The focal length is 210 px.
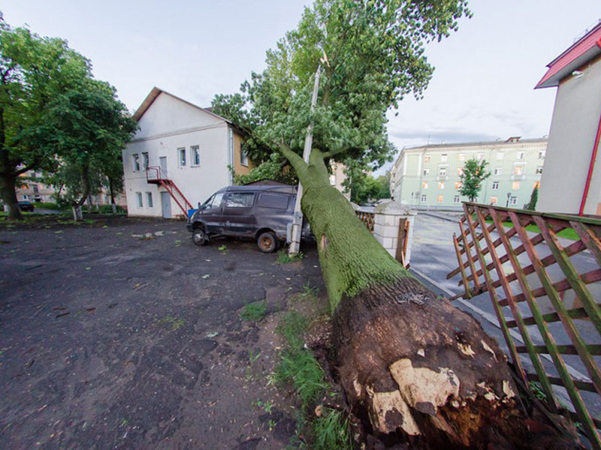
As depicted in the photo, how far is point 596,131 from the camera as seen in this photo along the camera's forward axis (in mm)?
7805

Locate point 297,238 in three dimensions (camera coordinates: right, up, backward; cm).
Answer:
(-7, -37, -552)

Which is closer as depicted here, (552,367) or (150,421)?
(150,421)

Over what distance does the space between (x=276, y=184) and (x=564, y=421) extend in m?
9.78

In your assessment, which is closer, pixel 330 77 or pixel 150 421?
pixel 150 421

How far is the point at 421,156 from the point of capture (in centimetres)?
3669

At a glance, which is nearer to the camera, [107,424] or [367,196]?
[107,424]

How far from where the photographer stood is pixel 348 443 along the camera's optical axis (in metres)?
1.40

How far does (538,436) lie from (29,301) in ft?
20.2

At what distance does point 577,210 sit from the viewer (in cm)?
836

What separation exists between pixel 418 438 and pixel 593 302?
1.42 m

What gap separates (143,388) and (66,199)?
3716 centimetres

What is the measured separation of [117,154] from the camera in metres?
14.2

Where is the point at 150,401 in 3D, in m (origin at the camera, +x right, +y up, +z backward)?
(-1.30, -1.54, -1.79)

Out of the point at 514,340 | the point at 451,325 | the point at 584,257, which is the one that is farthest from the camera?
the point at 584,257

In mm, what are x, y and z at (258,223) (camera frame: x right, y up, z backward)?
(-1245, 56, -6145)

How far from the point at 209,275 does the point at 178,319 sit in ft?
5.31

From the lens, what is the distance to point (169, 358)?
223 centimetres

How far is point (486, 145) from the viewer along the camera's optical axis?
1342 inches

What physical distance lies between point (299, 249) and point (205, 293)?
2.90 m

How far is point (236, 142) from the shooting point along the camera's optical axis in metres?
13.0

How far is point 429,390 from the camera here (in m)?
1.26

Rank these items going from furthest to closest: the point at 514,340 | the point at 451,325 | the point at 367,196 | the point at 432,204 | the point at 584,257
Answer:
the point at 367,196 → the point at 432,204 → the point at 584,257 → the point at 514,340 → the point at 451,325
